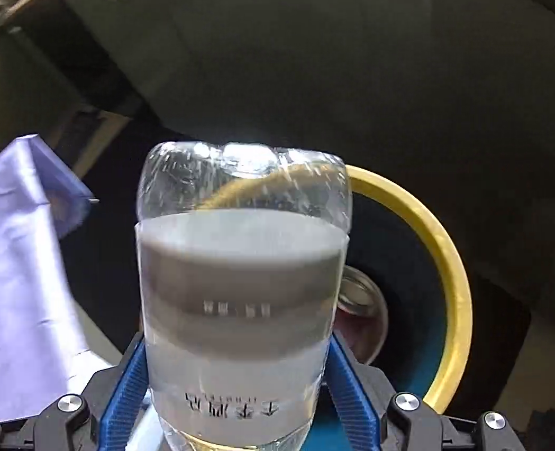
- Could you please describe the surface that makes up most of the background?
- A dark, smooth surface
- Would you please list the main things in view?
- There is an upside-down clear bottle held by a gripper, a blue bin with a yellow rim, a round-topped metallic item and a pale lavender sheet-like item.
- Judging by depth only, is the spot at pixel (330, 39) nearer to the viewer than the yellow-rimmed blue bin at pixel (456, 292)? Yes or no?
- no
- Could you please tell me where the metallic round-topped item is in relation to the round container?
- The metallic round-topped item is inside the round container.
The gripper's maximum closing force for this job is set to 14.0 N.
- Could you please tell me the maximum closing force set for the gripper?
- 14.0 N
- Estimate depth: the spot at pixel (338, 132). Use mm. No need to be exact. Don't use digits.
- six hundred forty-five millimetres
- From the camera's point of view, is the spot at pixel (254, 205) more than 60 millimetres away? Yes or no?
- yes
